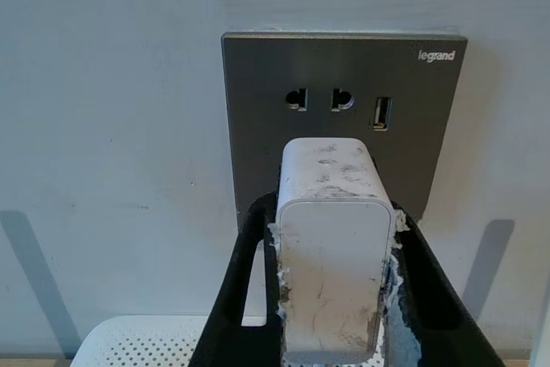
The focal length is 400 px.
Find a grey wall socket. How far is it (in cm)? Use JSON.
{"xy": [402, 68], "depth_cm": 15.1}
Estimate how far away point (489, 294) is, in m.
0.234
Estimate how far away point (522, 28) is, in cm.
15.1
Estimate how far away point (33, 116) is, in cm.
16.6
